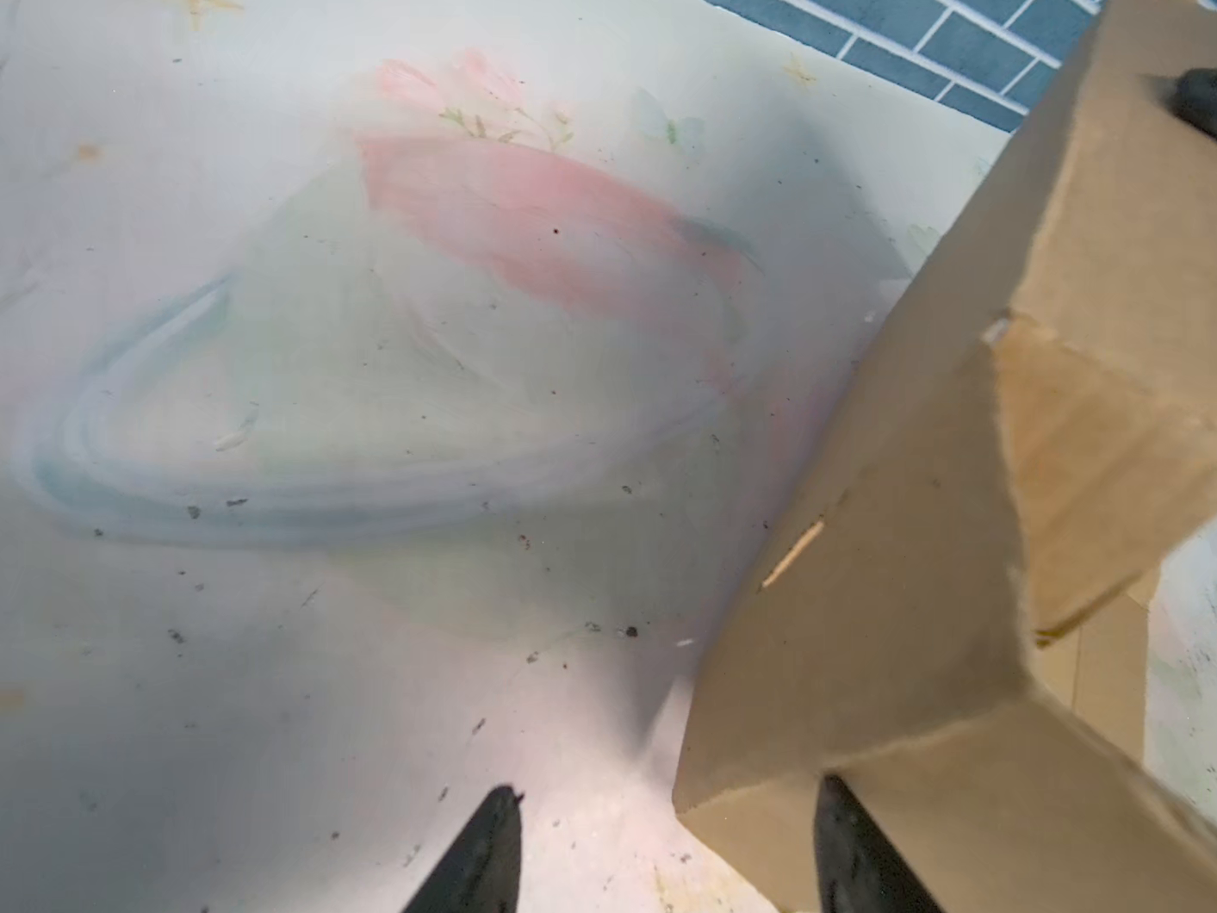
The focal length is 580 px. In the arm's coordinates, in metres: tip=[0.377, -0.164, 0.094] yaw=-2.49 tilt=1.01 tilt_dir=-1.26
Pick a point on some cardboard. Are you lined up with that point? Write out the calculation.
Cardboard: pixel (1050, 421)
Going straight down, the gripper lands at: (510, 798)
Gap right in the picture: about 0.033 m
Gap up in the picture: about 0.047 m
Picture right, in the arm's axes = (cos(yaw), sin(yaw)) = (cos(-2.49), sin(-2.49)) = (-0.795, -0.606)
Picture up, in the arm's axes = (-sin(yaw), cos(yaw)) = (0.606, -0.795)
Move = gap right * picture right + gap up * picture up = 0.033 * (-0.795, -0.606) + 0.047 * (0.606, -0.795) = (0.002, -0.057) m
Target = tip + move = (0.377, -0.164) + (0.002, -0.057) = (0.379, -0.221) m
Length of the move = sqrt(0.002^2 + (-0.057)^2) = 0.057 m
Lined up (within 0.02 m)? 0.057 >= 0.02, so no
